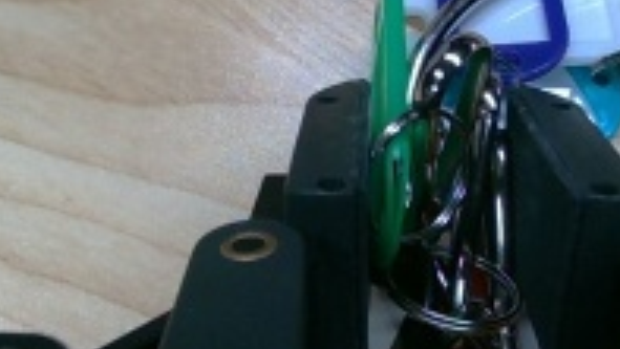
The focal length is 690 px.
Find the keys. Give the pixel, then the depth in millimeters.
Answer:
(596, 58), 109 millimeters

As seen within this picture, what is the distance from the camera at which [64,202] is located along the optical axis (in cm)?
11.8

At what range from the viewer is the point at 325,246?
0.255 feet

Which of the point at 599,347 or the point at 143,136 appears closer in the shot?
the point at 599,347

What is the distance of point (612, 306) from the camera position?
0.074 metres

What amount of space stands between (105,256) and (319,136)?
4.7cm

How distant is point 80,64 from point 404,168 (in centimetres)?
6.9

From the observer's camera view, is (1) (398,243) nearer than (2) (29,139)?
Yes

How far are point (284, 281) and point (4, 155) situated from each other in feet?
0.243

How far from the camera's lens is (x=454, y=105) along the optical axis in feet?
0.308

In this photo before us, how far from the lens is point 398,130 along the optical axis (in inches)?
3.53

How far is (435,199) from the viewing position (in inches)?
3.44

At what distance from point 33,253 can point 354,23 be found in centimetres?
6.7

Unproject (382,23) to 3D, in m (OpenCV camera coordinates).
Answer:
(0.011, -0.022, 0.098)

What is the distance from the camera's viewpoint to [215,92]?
0.123m

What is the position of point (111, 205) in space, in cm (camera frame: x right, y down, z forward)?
(-3.2, 0.5, 11.7)

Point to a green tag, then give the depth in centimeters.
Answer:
[391, 105], 9.4 centimeters

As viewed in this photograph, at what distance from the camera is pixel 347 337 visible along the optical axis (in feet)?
0.262
